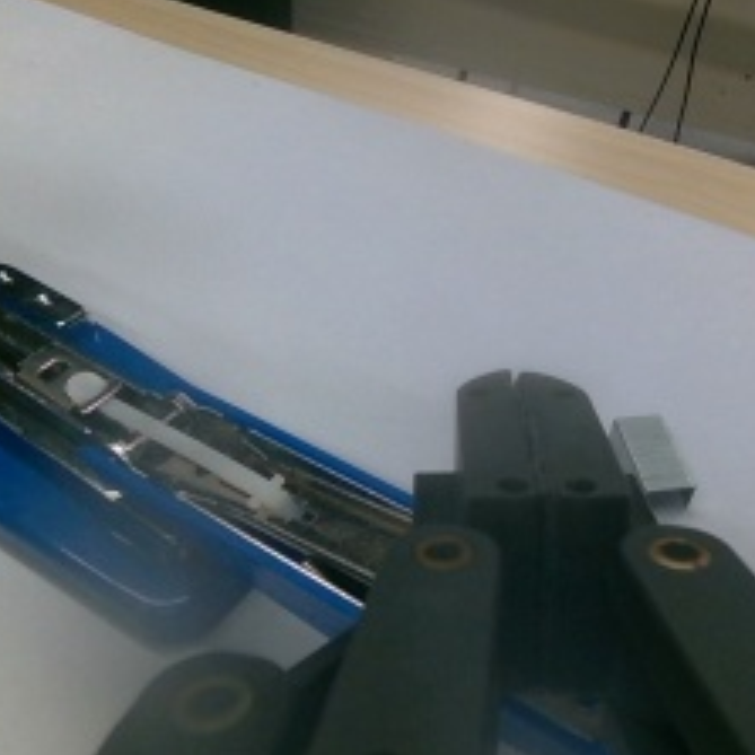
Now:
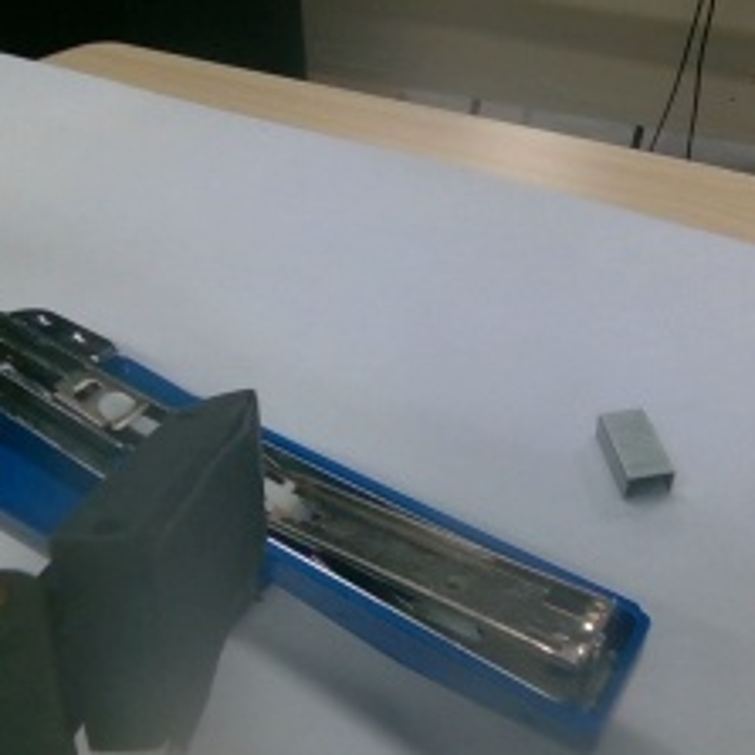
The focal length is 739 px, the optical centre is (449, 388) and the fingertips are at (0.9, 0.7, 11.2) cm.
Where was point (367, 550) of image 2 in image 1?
[365, 556]
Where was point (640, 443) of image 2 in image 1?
[658, 453]
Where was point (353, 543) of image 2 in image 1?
[351, 548]
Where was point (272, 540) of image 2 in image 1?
[257, 542]
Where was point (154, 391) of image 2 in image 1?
[127, 366]
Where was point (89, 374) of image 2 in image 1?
[57, 351]
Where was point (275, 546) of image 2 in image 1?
[260, 549]
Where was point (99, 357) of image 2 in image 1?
[66, 322]
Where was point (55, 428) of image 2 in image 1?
[17, 410]
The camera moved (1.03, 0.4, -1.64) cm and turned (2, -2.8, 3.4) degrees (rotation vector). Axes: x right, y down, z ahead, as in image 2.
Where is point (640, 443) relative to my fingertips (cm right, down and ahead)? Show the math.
Match in image 1: (658, 453)
Lens distortion: small
Corrected for the turn = (658, 453) rotated by (-2, 2.8, -3.4) degrees = (703, 466)
Shift in x = 703 - 640 = 63 px
Pixels from centre = 703 - 449 = 254 px
Depth = (focal length × move right - pixels from centre × move ahead) / shift = (739 × 1.03 - 254 × (-1.64)) / 63 = (761.17 - (-416.56)) / 63 = 1177.73 / 63 = 18.7 cm
Right of the camera = (x - centre x) × depth / focal length = (640 - 449) × 18.7 / 739 = 4.8 cm
Down from the camera = (y - centre y) × depth / focal length = (443 - 388) × 18.7 / 739 = 1.4 cm
From the fingertips = (right, down, depth) - fingertips = (4.8, 1.4, 18.7) - (0.9, 0.7, 11.2) = (3.9, 0.7, 7.5) cm
Would closing now pinch that exact spot? no
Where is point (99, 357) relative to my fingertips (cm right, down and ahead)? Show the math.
Match in image 1: (66, 322)
Lens distortion: small
Corrected for the turn = (66, 322) rotated by (-2, 2.8, -3.4) degrees = (109, 370)
Shift in y = 370 - 357 = 13 px
Pixels from centre = 370 - 388 = -18 px
Depth = (focal length × move down - pixels from centre × move ahead) / shift = (739 × 0.4 - (-18) × (-1.64)) / 13 = (295.6 - 29.52) / 13 = 266.08 / 13 = 20.5 cm
Right of the camera = (x - centre x) × depth / focal length = (99 - 449) × 20.5 / 739 = -9.7 cm
Down from the camera = (y - centre y) × depth / focal length = (357 - 388) × 20.5 / 739 = -0.9 cm
From the fingertips = (right, down, depth) - fingertips = (-9.7, -0.9, 20.5) - (0.9, 0.7, 11.2) = (-10.6, -1.6, 9.3) cm
Would closing now pinch that exact spot? no
